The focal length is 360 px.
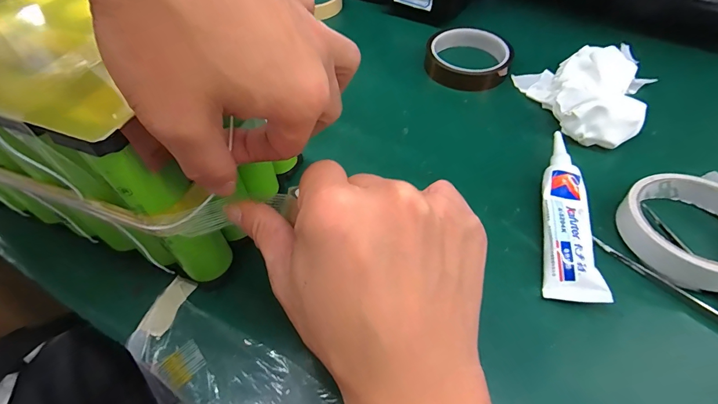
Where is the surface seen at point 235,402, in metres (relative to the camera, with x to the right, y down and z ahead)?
(-0.071, 0.116, 0.208)

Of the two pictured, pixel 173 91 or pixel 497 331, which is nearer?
pixel 173 91

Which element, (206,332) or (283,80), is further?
(206,332)

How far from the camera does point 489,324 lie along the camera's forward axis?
24.4cm

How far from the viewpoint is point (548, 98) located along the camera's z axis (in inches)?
13.76

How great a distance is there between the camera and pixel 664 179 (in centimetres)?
27.2

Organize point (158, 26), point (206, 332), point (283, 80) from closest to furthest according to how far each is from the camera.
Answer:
1. point (158, 26)
2. point (283, 80)
3. point (206, 332)

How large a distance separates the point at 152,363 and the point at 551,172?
0.310m

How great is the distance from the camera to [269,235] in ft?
0.575

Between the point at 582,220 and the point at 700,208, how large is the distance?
10.3 centimetres

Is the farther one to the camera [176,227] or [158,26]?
[176,227]

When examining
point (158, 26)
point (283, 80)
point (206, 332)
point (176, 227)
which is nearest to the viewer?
point (158, 26)

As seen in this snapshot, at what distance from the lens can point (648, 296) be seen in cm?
23.7

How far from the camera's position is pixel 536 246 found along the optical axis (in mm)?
263

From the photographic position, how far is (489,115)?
359 millimetres

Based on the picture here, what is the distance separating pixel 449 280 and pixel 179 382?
7.02 inches

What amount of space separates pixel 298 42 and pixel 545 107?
0.305 meters

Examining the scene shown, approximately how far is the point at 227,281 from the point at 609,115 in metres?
0.330

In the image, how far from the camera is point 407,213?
0.130m

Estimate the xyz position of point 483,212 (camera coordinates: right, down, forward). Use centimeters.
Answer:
(10.0, 0.9, 29.0)

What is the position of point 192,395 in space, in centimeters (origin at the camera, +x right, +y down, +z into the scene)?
(-9.8, 11.4, 21.2)

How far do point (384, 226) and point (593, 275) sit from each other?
18.3 centimetres

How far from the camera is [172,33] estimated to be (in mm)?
108
